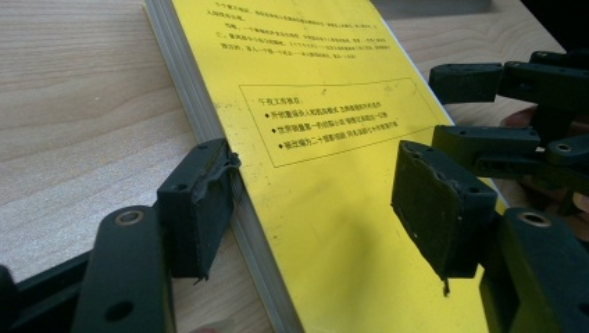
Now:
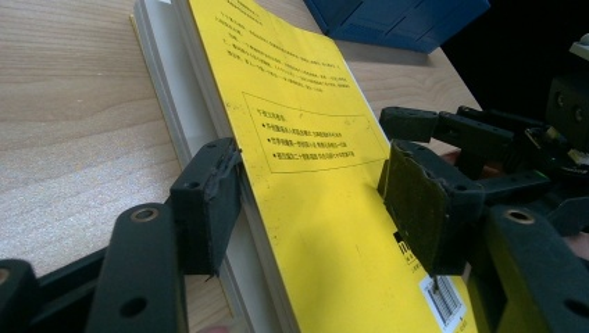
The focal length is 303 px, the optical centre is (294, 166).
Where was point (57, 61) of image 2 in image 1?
[74, 61]
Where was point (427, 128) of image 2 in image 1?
[489, 84]
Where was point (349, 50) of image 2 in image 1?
[388, 7]
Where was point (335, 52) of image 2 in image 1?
[370, 10]
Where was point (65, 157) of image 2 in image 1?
[86, 156]
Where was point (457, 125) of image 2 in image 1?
[531, 75]
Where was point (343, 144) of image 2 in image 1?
[383, 115]
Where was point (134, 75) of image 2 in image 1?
[150, 66]
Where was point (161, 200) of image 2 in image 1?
hidden
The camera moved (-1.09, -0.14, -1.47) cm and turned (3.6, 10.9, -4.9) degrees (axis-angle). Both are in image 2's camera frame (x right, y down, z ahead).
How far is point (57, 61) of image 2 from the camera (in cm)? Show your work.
In image 1: (74, 61)
Lens distortion: small
Without the rotation = (74, 61) rotated by (-3.6, -10.9, 4.9) degrees = (-11, 42)
Disparity in x = -11 − 57 = -68 px
Pixels from centre = -11 − 294 = -305 px
Depth = (focal length × move right − pixels from centre × move ahead) ÷ disparity = (303 × (-1.09) − (-305) × (-1.47)) ÷ (-68) = (-330.27 − 448.35) ÷ (-68) = -778.62 ÷ (-68) = 11.5 cm
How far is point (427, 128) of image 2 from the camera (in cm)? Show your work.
In image 1: (489, 84)
Lens distortion: small
Without the rotation = (489, 84) rotated by (-3.6, -10.9, 4.9) degrees = (418, 124)
Disparity in x = 418 − 427 = -9 px, too small to triangulate
Depth by eye ≈ 22.6 cm
